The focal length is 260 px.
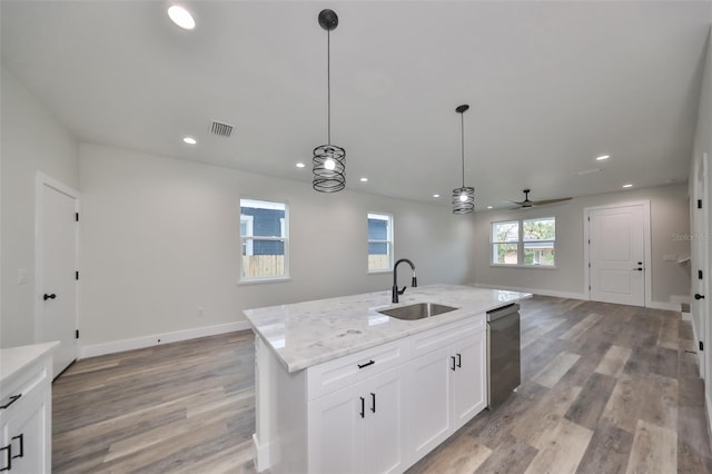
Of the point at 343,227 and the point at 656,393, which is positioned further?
the point at 343,227

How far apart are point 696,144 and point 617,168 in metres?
1.35

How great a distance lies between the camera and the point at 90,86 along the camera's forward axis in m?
2.16

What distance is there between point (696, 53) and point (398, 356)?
113 inches

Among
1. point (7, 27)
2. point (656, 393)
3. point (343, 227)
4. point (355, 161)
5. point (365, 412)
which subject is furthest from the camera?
point (343, 227)

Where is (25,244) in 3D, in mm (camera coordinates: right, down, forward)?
(-2854, 62, 2258)

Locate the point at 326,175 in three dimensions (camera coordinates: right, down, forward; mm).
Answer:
(-243, -508, 2154)

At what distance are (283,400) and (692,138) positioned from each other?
5196 millimetres

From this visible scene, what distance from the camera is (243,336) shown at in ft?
13.1

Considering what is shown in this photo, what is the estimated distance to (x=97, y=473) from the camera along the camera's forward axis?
5.32 feet

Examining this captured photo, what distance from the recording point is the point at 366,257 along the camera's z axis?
5.98 metres

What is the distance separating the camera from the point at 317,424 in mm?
1177

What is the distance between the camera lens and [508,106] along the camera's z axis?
244 cm

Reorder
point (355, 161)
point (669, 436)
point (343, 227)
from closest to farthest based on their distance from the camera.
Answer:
point (669, 436) → point (355, 161) → point (343, 227)

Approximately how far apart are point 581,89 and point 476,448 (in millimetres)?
2903

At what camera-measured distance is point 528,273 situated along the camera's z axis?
7484 millimetres

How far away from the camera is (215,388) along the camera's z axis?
2.57 meters

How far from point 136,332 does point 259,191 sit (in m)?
2.65

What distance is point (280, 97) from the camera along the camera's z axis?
2.31m

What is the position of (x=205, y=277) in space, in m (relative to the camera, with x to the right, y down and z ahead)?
(-2.33, 0.63, 4.04)

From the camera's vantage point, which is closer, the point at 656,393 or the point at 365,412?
the point at 365,412

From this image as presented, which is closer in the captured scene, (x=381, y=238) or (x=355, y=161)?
(x=355, y=161)

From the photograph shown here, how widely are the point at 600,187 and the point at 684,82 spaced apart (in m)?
4.28
